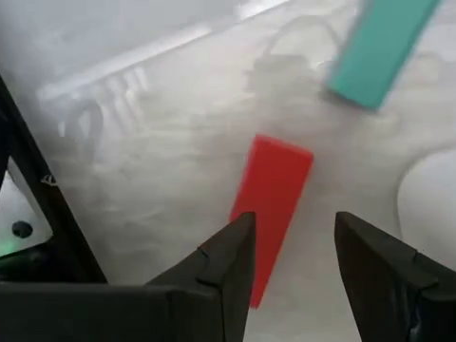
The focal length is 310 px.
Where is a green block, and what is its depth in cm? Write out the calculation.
Pixel: (393, 19)
Opposite edges: (355, 28), (406, 57)
Size in pixels = √((406 − 355)² + (57 − 28)²) = 59 px
Real size ≈ 2.5 cm
Depth = focal length × real size / size in pixels = 310 × 2.5 / 59 = 13.1 cm
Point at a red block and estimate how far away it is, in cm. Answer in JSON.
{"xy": [279, 161], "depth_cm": 14.5}
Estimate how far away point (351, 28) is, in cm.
14.0
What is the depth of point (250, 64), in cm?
14.7
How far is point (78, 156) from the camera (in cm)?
16.4
